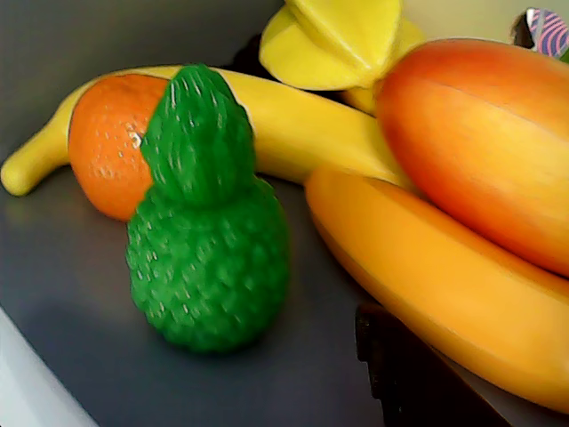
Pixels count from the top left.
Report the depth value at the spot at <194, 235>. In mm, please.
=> 121 millimeters
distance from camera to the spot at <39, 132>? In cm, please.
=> 21.5 centimeters
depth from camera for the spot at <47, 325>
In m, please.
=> 0.148 meters
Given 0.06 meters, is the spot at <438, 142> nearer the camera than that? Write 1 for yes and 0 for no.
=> 0
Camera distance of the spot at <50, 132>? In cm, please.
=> 21.2 centimeters
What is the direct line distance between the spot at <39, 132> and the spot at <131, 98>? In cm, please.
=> 5.9 centimeters
